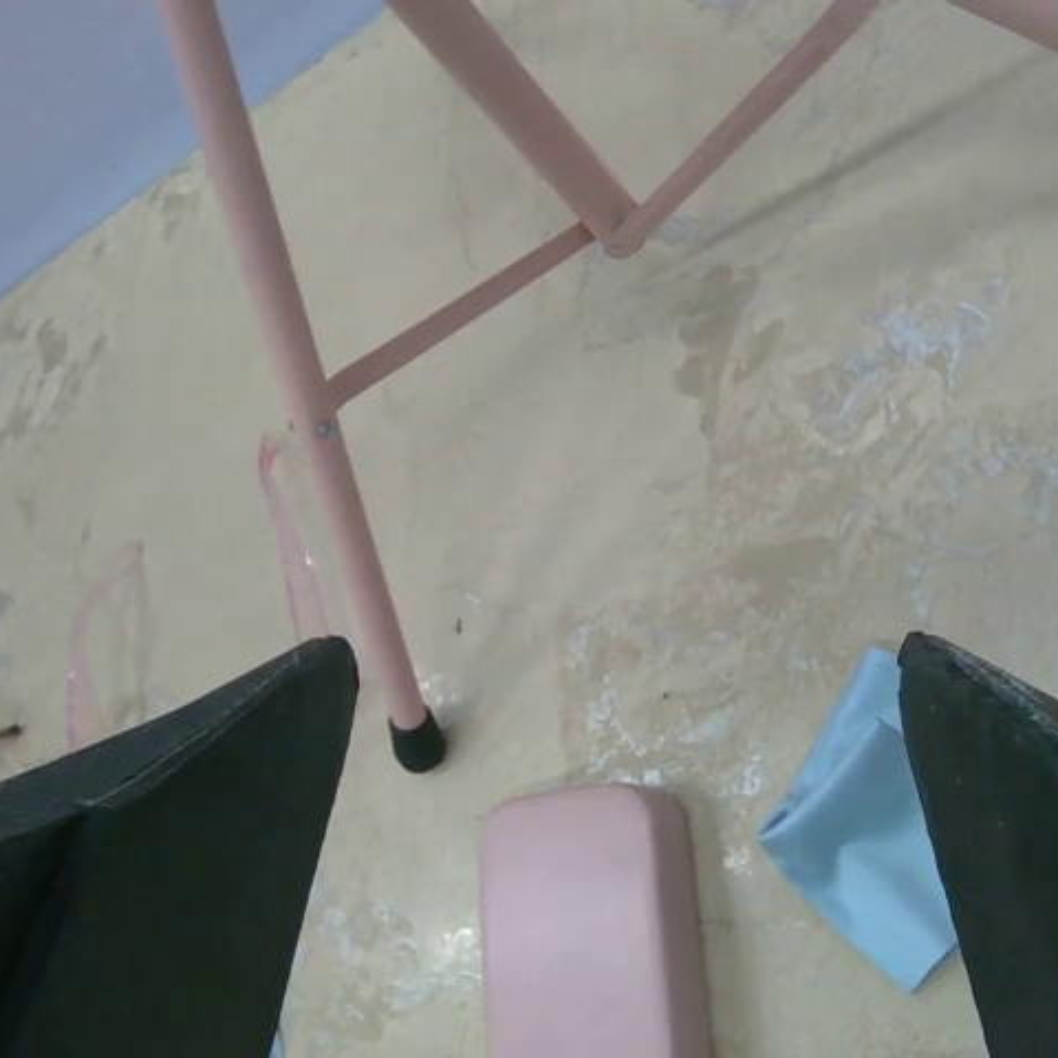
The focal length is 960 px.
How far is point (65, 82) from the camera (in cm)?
58.5
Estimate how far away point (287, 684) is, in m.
0.124
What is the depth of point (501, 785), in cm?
36.9
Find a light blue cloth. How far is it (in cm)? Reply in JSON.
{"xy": [847, 832], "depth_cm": 29.0}
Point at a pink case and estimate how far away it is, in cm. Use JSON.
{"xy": [594, 986], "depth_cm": 29.7}
